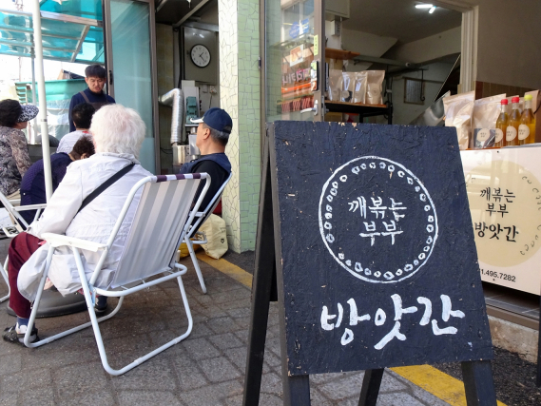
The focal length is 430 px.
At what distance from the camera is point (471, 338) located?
3.70 feet

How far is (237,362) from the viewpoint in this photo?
6.93 ft

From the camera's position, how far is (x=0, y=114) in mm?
3644

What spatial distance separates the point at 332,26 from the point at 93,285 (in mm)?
4709

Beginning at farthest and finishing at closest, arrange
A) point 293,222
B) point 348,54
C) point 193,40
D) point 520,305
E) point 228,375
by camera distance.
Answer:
point 193,40 → point 348,54 → point 520,305 → point 228,375 → point 293,222

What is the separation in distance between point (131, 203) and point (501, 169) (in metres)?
2.07

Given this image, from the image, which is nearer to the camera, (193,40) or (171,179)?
(171,179)

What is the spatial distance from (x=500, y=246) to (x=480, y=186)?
0.38 metres

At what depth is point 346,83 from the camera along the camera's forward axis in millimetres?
4629

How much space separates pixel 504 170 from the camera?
2454mm

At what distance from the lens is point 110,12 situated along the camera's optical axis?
17.8ft

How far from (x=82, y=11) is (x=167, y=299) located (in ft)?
13.9

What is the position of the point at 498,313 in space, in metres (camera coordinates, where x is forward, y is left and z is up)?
(2.18, -1.18, -0.57)

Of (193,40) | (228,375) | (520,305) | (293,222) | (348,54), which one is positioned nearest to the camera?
(293,222)

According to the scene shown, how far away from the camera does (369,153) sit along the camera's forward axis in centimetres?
122

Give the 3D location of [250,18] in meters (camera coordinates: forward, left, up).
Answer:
(4.19, 0.19, 1.81)

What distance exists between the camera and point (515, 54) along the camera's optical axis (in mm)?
4619

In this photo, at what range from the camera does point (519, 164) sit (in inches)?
93.2

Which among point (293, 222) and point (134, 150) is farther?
point (134, 150)

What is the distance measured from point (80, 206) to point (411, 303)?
1.67 m

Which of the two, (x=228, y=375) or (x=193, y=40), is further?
(x=193, y=40)

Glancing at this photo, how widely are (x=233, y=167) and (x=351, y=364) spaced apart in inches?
133

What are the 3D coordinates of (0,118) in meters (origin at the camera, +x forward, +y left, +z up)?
(3.66, 2.28, 0.71)
